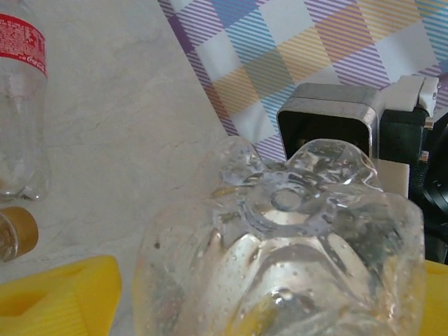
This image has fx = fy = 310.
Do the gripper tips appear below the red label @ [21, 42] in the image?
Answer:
yes
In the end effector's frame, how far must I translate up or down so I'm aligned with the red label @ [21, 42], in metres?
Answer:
up 0.044 m
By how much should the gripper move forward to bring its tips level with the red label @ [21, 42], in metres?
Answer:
~0.217 m
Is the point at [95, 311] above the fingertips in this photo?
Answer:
no
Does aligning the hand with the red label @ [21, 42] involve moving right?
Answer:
no
